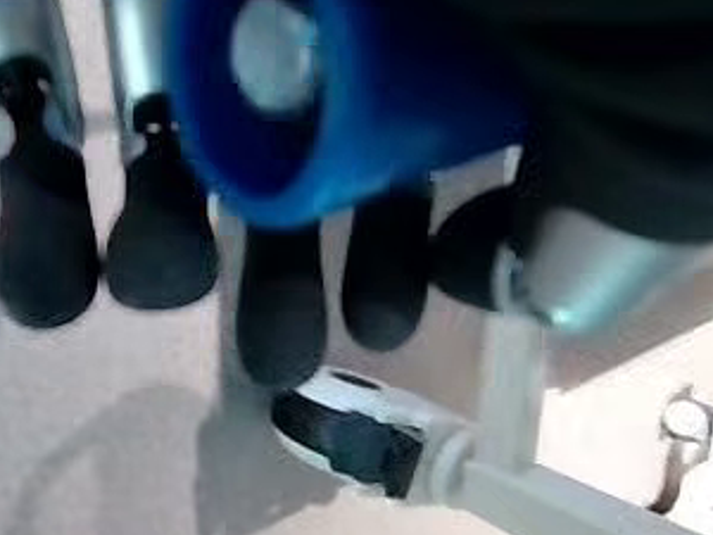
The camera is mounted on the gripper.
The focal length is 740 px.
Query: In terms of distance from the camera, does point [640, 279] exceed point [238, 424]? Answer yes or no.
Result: No
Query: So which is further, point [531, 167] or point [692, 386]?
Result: Point [692, 386]
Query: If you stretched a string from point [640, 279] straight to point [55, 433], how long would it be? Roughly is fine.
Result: Roughly 449 millimetres
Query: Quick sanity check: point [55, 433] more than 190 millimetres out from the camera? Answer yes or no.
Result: Yes
